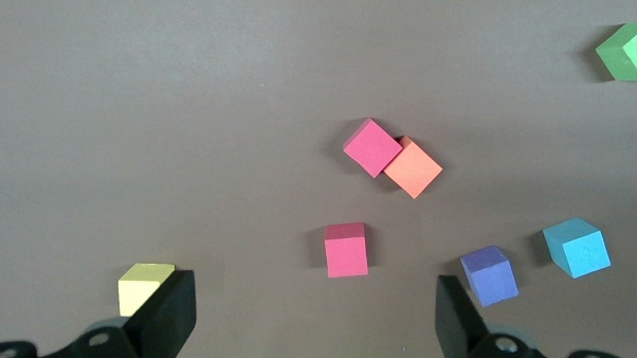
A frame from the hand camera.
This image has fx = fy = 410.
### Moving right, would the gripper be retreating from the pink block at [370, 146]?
no

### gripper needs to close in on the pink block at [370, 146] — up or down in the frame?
up

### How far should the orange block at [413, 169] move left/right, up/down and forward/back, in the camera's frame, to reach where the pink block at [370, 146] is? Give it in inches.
2.4 inches to the left, 1.3 inches up, 0.1 inches back

